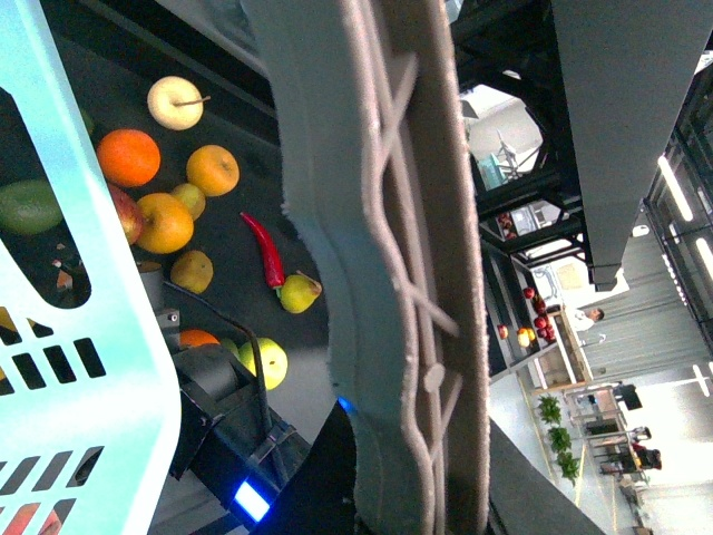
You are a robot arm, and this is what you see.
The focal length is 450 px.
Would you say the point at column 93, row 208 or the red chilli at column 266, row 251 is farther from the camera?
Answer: the red chilli at column 266, row 251
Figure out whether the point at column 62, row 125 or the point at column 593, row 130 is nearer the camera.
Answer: the point at column 62, row 125
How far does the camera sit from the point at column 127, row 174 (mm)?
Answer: 567 millimetres
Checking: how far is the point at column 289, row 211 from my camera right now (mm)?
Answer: 69 millimetres
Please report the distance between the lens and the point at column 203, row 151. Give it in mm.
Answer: 698 millimetres
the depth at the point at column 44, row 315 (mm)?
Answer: 222 millimetres
